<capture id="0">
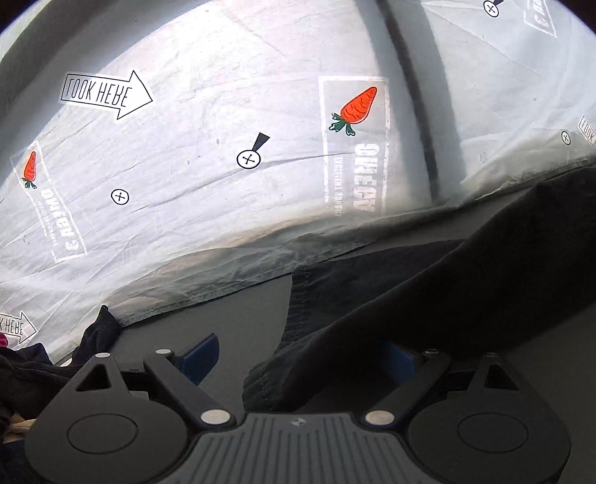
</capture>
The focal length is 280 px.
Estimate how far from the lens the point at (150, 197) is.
33.0 cm

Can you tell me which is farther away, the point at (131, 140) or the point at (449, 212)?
the point at (449, 212)

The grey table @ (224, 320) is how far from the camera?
34.1 cm

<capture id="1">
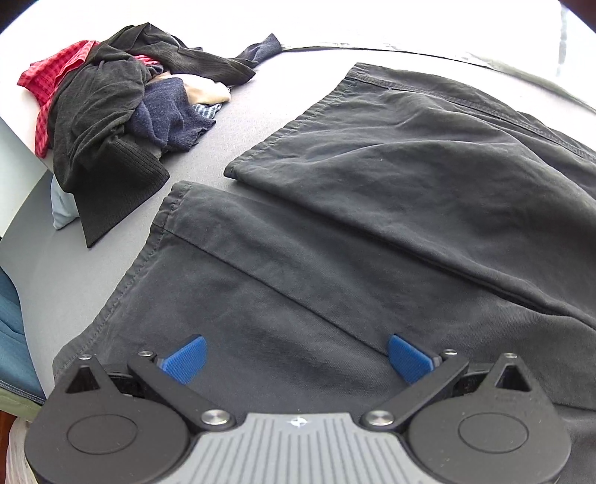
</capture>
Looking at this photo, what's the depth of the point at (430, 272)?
15.4 cm

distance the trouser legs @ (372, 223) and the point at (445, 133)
12.1 cm

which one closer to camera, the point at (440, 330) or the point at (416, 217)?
the point at (440, 330)

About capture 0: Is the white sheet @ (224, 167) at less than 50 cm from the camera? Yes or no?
yes

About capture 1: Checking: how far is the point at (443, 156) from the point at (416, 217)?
5.7 cm

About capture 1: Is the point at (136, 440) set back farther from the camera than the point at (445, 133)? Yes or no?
no

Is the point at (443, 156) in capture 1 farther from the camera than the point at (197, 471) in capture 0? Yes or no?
yes

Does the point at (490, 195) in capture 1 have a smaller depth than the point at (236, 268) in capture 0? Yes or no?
yes

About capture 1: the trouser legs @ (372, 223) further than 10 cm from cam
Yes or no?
yes

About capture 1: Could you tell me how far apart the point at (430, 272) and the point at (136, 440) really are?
16.3 cm

